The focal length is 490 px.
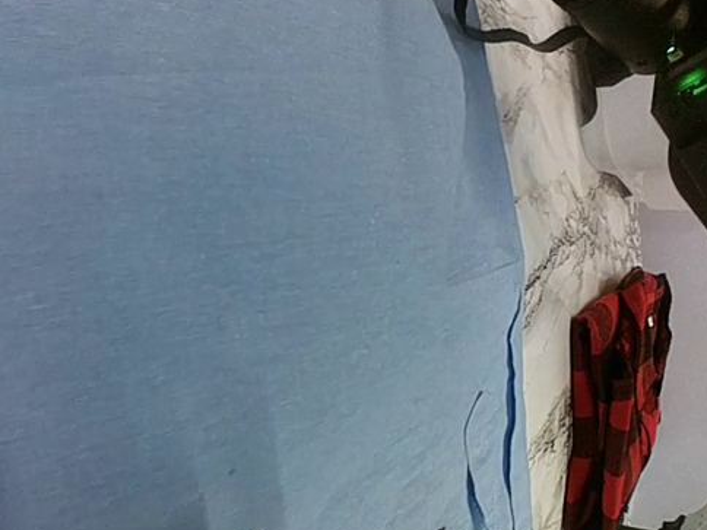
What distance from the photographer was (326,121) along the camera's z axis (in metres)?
0.146

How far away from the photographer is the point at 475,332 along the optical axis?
0.681 feet

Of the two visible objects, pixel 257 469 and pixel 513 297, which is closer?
pixel 257 469

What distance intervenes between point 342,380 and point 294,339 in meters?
0.023

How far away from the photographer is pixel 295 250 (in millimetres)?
137

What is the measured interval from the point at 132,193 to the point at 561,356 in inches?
11.58

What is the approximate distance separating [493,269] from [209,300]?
0.472ft

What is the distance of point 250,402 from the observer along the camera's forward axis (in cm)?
12.4

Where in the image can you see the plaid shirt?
(614,409)

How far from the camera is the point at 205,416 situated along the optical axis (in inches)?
4.49

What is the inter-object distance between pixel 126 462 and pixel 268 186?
7.9cm

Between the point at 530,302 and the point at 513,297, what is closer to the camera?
the point at 513,297

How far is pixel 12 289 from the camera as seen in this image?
0.082 meters

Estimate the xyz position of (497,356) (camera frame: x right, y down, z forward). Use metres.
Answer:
(0.068, 0.043, 0.222)

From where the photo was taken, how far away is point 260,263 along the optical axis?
5.04 inches

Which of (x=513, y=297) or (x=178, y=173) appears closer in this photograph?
(x=178, y=173)

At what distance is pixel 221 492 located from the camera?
11.5 cm

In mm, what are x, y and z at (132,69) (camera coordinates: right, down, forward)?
(-51, -47, 102)
